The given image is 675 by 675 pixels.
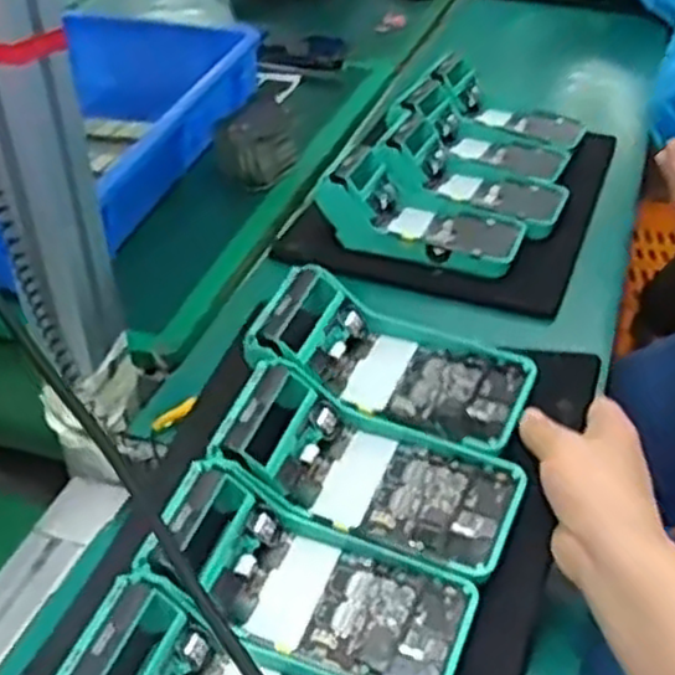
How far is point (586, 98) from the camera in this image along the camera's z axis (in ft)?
3.56

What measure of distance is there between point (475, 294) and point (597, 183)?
22.1cm

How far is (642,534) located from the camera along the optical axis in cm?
44.7

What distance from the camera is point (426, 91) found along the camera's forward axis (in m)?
0.88

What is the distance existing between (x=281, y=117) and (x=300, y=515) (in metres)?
0.48

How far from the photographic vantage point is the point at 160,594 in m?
0.45

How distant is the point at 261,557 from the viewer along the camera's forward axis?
1.649 feet

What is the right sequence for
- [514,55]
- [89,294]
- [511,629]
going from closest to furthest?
[511,629], [89,294], [514,55]

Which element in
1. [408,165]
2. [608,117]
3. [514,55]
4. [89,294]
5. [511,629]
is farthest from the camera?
[514,55]

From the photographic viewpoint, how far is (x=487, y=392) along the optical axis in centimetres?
55.6

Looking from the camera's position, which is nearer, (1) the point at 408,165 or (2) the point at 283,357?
(2) the point at 283,357

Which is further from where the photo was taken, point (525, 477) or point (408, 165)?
point (408, 165)

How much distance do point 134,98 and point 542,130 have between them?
0.46 meters

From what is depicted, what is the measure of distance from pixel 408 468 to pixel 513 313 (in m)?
0.25

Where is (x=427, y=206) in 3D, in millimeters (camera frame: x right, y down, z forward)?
(81, -117, 804)

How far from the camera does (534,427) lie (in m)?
0.52

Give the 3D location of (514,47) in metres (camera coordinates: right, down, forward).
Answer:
(0.255, -0.417, 1.303)

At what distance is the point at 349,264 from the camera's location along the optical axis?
0.77 meters

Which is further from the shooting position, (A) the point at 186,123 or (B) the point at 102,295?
(A) the point at 186,123

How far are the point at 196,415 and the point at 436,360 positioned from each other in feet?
0.54

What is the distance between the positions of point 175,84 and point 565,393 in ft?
2.11

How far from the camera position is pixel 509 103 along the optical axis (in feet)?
4.43

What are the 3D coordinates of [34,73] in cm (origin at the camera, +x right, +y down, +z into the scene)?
(-14.8, -12.8, 44.4)
